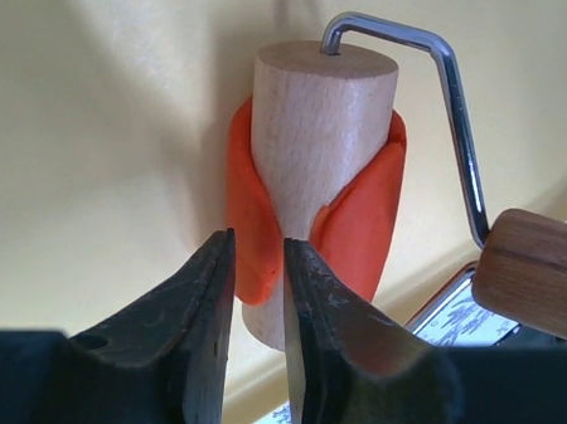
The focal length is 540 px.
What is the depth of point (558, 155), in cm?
27.4
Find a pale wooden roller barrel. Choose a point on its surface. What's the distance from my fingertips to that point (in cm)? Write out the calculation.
Where the fingertips would meet: pixel (259, 252), depth ≈ 14.9 cm
Pale wooden roller barrel: pixel (321, 93), depth ≈ 13.8 cm
Ahead = object depth − fingertip depth = 13.8 − 14.9 = -1.1 cm
Right of the fingertips ≈ 1.6 cm
Down from the fingertips ≈ -4.2 cm
Straight-line distance = √(ahead² + right² + down²) = √((-1.1)² + 1.6² + (-4.2)²) = 4.6 cm
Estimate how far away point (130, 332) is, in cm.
8.1
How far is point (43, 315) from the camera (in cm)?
17.2
